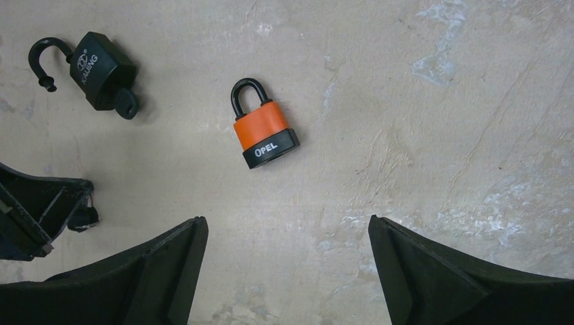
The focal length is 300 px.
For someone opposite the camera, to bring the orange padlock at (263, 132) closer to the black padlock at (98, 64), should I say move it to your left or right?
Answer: right
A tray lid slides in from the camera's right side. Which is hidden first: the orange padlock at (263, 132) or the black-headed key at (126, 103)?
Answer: the orange padlock
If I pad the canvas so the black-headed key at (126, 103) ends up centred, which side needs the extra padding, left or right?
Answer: left
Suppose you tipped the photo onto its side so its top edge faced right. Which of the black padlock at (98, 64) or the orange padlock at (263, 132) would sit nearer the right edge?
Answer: the black padlock
